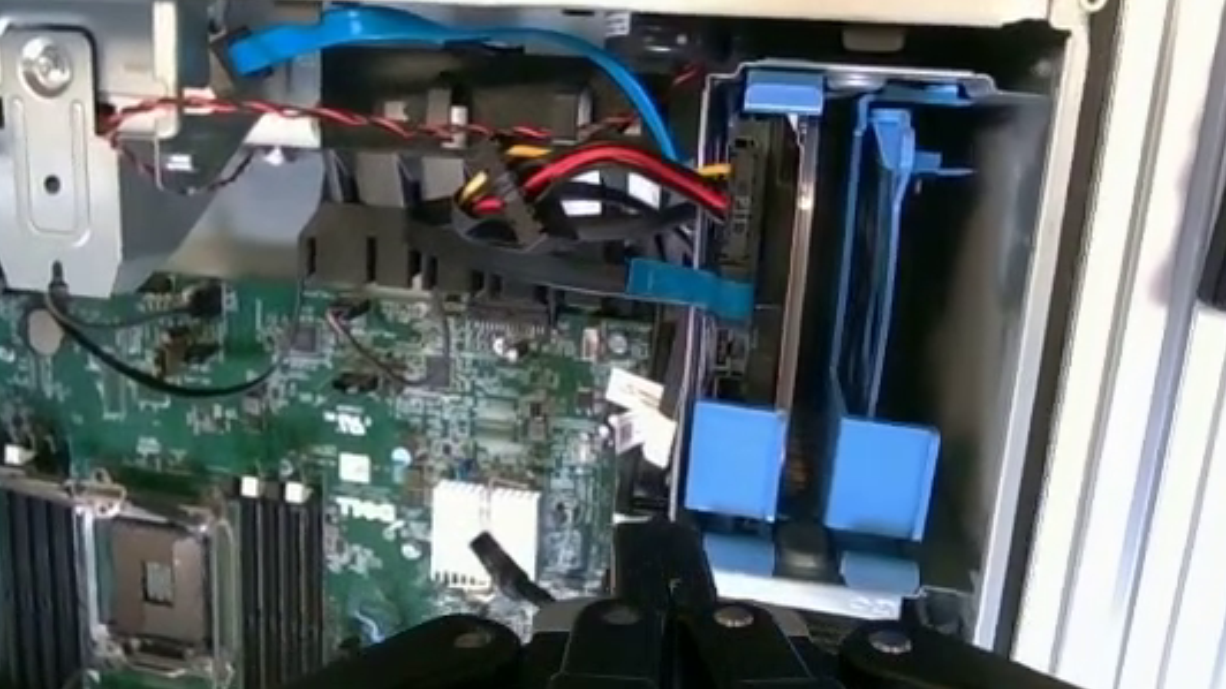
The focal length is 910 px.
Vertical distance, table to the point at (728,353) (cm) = 14
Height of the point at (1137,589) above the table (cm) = 0
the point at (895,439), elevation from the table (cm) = 15
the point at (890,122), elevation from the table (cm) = 13
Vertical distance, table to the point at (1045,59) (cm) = 16
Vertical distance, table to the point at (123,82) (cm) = 8
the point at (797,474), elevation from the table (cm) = 13
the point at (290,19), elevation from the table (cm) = 15
